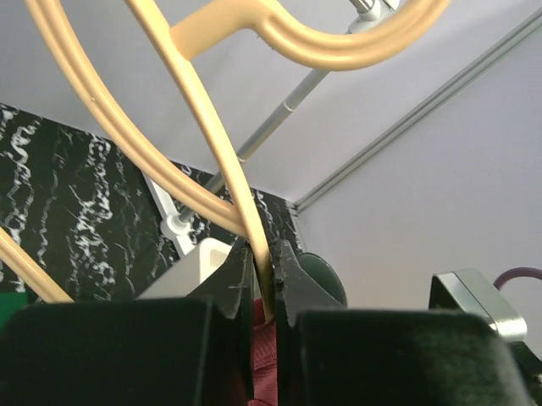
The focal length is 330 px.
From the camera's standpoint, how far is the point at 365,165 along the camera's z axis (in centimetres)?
102.4

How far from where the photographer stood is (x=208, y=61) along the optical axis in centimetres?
64.9

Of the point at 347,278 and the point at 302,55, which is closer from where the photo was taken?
the point at 302,55

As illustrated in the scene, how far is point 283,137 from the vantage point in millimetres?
884

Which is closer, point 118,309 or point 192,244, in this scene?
point 118,309

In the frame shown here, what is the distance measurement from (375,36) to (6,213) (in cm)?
61.1

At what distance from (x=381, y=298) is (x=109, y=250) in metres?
0.68

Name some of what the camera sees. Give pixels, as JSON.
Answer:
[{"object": "hanger", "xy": [221, 32]}]

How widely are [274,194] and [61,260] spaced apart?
0.68 metres

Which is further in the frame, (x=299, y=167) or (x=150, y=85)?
(x=299, y=167)

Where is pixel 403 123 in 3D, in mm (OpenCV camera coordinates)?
(376, -238, 941)

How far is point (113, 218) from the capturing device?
635mm

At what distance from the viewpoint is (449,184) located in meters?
0.83

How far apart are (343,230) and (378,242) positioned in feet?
0.42

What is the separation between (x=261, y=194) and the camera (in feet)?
3.40

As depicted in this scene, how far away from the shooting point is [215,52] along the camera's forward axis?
0.64 metres

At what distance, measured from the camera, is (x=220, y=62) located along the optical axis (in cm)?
65.7

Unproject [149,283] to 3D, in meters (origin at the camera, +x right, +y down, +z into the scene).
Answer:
(-0.227, 0.144, 0.608)
